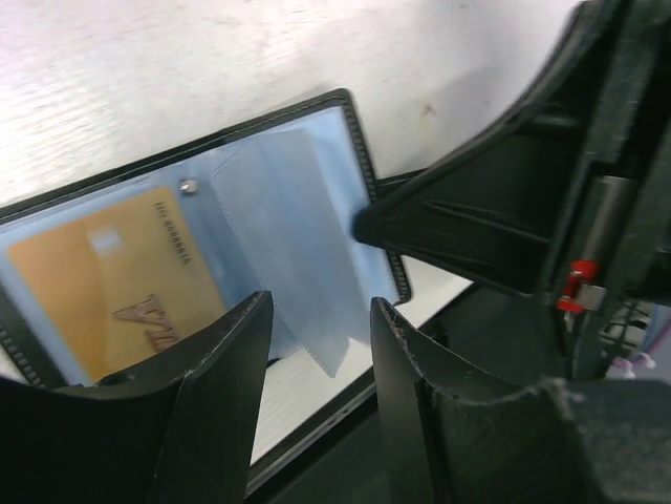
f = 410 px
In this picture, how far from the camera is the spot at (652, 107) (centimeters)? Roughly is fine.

It's about 12cm away.

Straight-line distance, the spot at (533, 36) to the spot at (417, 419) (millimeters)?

It comes to 273mm.

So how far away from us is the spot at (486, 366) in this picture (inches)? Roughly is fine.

Estimated at 11in.

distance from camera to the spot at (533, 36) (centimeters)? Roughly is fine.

I'd estimate 25cm.

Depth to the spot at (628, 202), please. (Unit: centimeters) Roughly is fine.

Around 12cm.

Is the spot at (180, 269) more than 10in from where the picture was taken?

no

